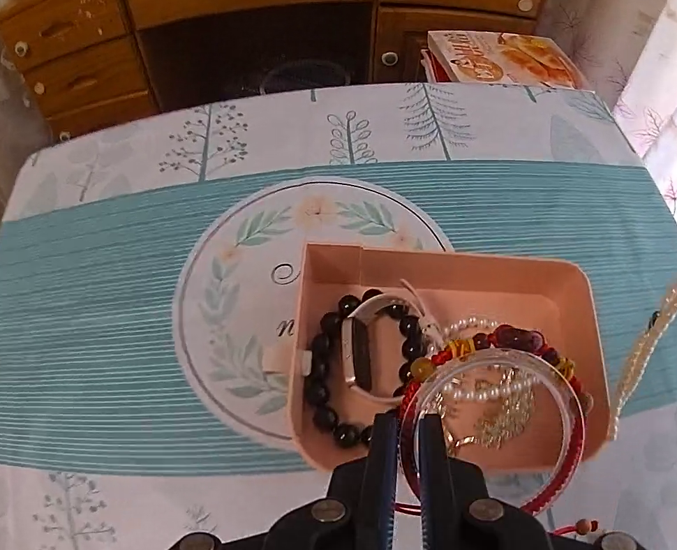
Query: Need to know the nearer one: the surface at (410, 26) or the surface at (228, 259).
Result: surface at (228, 259)
Query: Need to know the nearer one: the surface at (91, 143) or the surface at (124, 79).
Result: surface at (91, 143)
Query: Need to know the nearer one: the surface at (275, 380) or the surface at (338, 94).
Result: surface at (275, 380)
Query: What's the length of the vector from the surface at (124, 79) to the surface at (410, 26) (centimetres)? Leave out the unit.
Result: 70.6
Query: What distance separates the surface at (586, 316) from the camera (centimetres)? Leave out the unit.
Result: 25.8
